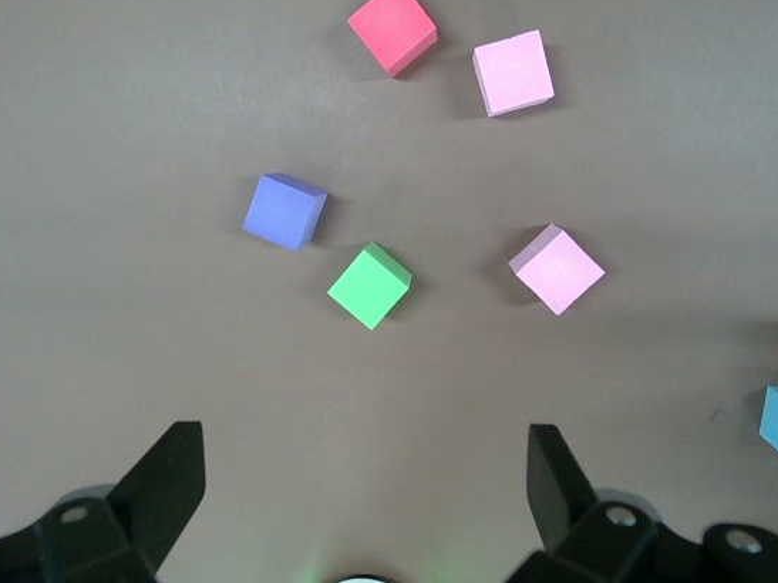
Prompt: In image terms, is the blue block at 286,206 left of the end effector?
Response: Yes

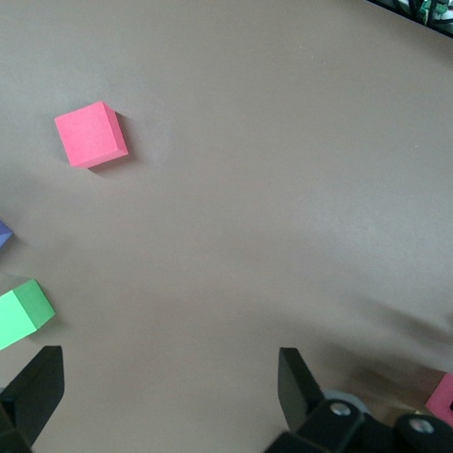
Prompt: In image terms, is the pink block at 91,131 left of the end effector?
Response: Yes

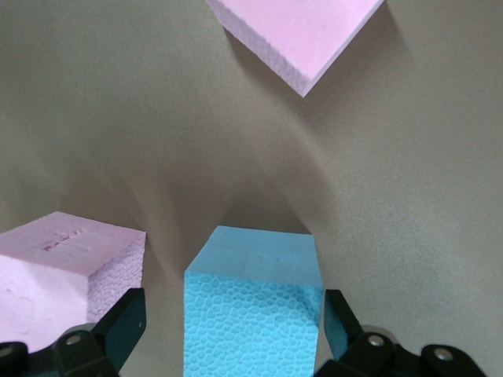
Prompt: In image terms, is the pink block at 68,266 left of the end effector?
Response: Yes

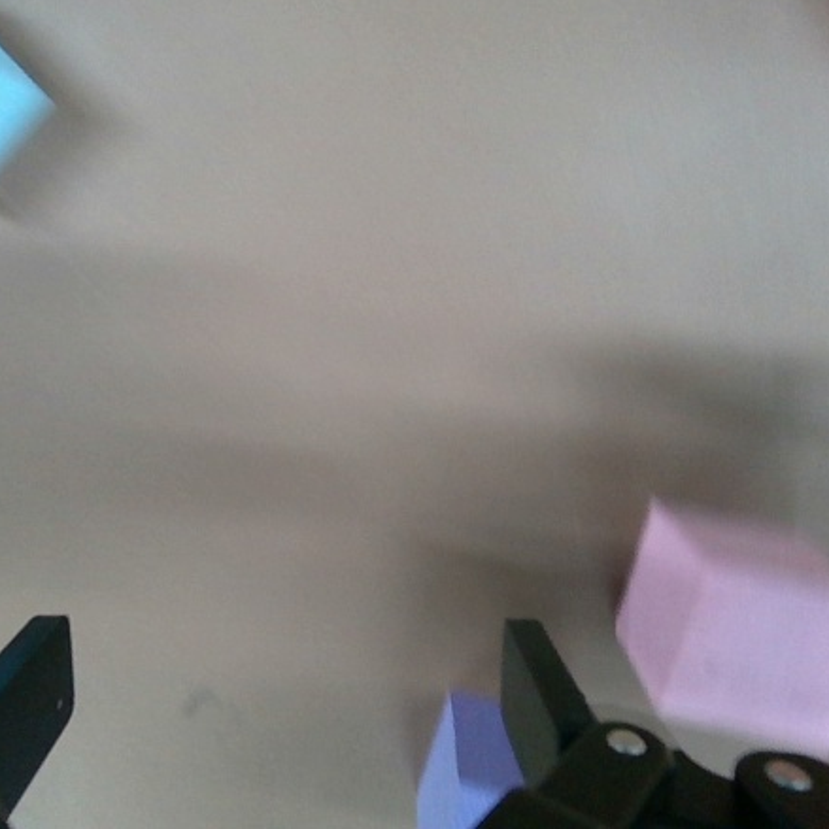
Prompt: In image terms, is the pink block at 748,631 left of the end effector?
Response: No

